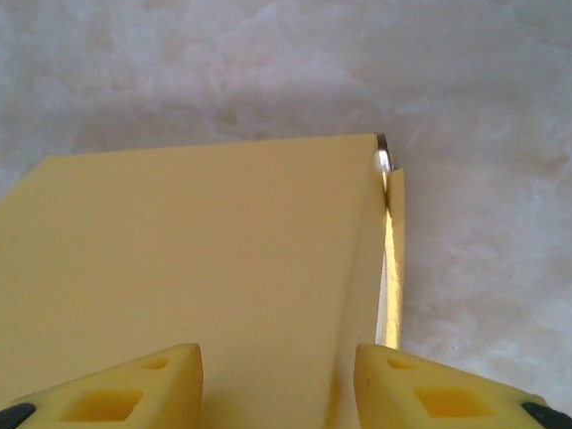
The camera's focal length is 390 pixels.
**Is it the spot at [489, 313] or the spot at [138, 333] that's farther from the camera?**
The farther one is the spot at [489, 313].

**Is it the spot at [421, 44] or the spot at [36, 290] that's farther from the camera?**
The farther one is the spot at [421, 44].

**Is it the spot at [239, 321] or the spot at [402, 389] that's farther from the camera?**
The farther one is the spot at [239, 321].

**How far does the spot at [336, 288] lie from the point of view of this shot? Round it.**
That's 12 centimetres.

